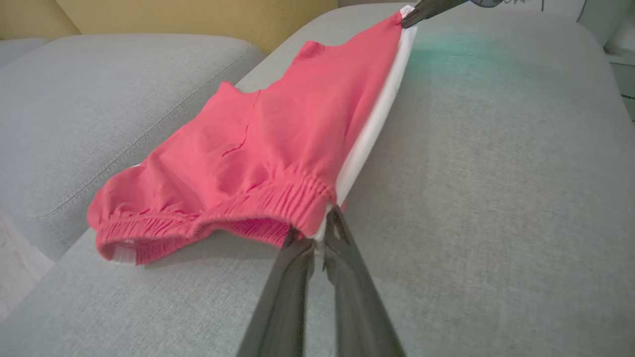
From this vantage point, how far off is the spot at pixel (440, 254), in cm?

15.5 centimetres

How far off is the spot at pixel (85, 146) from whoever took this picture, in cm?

36.5 centimetres

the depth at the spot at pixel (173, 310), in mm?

159 millimetres

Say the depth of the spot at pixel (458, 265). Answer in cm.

15.1 centimetres

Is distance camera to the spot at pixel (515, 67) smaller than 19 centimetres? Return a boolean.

false

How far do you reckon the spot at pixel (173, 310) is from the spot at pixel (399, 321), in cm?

14.5 centimetres

